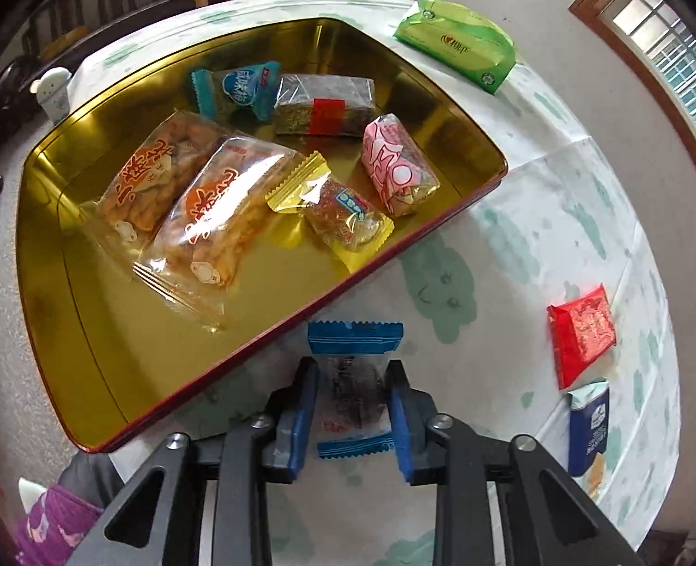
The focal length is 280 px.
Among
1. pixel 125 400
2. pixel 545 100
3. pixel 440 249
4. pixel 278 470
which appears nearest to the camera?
pixel 278 470

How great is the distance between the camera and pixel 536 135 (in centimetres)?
23.9

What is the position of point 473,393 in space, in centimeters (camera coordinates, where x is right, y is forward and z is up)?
(7.1, 14.1, -6.2)

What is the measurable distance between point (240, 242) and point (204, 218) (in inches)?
0.80

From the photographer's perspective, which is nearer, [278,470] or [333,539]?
[278,470]

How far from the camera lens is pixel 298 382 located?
0.10 meters

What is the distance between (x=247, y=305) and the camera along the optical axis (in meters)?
0.13

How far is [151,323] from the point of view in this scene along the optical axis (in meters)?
0.12

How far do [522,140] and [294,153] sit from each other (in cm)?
23.8

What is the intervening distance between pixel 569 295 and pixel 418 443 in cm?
19.9

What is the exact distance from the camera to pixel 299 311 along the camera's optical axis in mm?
81

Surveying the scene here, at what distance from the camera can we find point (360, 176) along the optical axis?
162 millimetres

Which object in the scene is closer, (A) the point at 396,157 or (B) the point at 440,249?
(A) the point at 396,157

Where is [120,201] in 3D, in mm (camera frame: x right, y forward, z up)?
(-115, 106, 42)

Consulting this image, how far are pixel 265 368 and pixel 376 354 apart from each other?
51 millimetres

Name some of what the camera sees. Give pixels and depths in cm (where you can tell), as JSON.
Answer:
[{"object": "gold-wrapped sweet", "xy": [336, 208], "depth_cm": 12.9}, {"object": "red packet", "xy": [581, 335], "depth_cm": 15.8}, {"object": "blue cracker pack", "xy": [588, 427]}, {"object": "gold-lined tin", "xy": [54, 268]}, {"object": "red label", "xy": [324, 106], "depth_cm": 14.0}, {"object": "teal packet", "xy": [239, 90], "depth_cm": 13.4}]

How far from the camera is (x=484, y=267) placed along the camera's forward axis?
16.5cm

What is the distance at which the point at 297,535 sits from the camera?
100 millimetres
